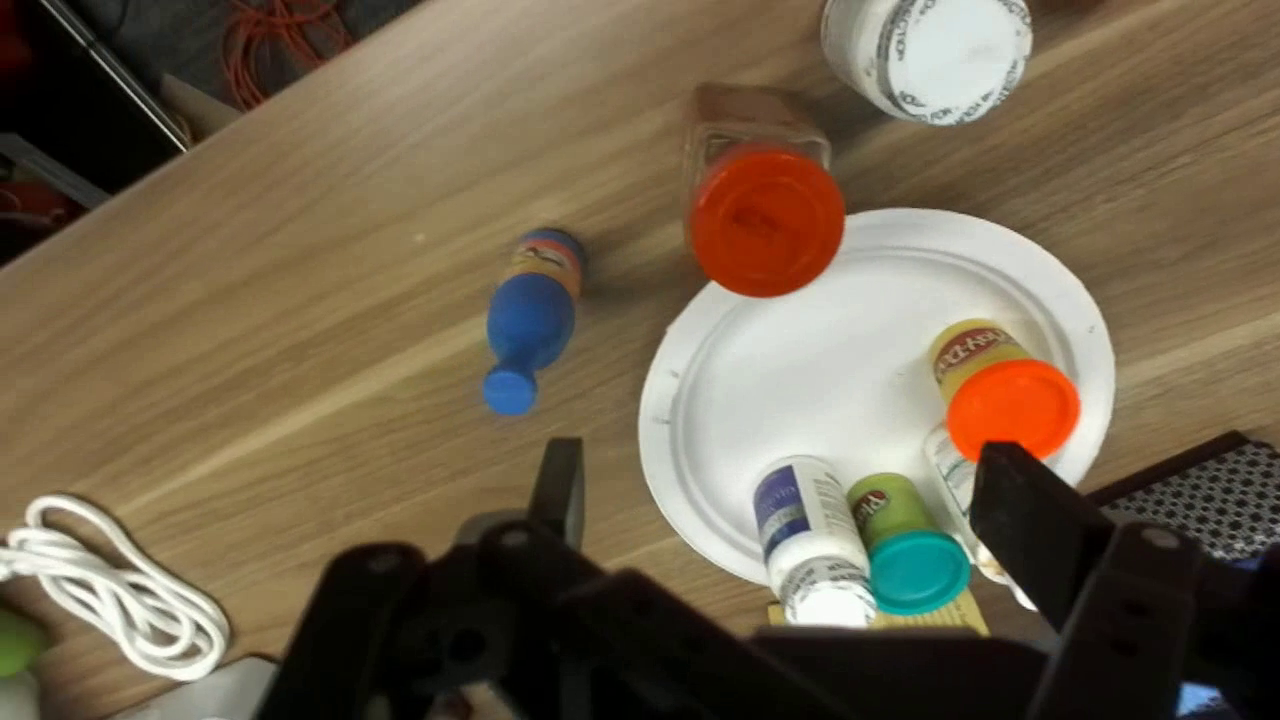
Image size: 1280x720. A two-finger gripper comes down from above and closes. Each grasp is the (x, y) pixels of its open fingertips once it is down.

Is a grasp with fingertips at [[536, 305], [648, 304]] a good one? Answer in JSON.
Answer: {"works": false, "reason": "finger_hits_object"}

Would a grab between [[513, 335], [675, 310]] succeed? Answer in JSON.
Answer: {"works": false, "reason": "finger_hits_object"}

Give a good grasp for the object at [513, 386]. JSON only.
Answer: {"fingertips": [[472, 318], [582, 355]]}

